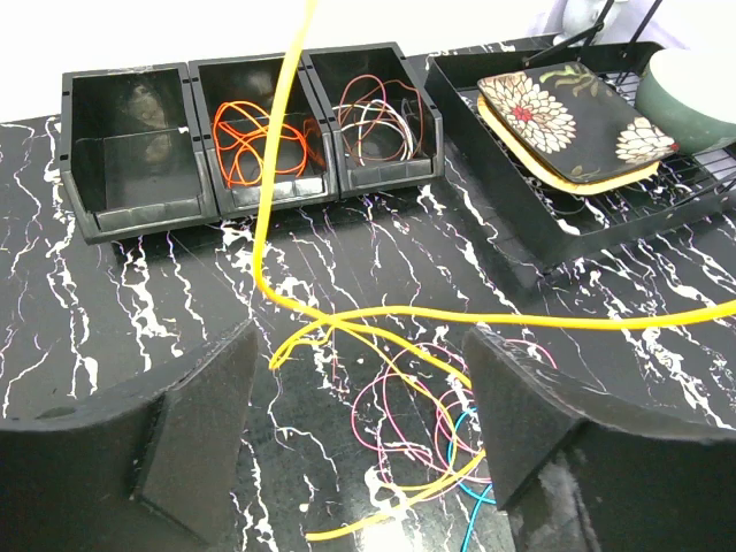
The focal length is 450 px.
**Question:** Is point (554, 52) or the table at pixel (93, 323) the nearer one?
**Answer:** I'd say the table at pixel (93, 323).

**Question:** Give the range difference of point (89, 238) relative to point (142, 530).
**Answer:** Point (89, 238) is farther by 32.6 cm.

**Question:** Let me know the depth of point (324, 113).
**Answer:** Depth: 45.2 cm.

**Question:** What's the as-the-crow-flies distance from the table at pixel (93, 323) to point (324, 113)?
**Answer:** Somewhere around 29.3 cm.

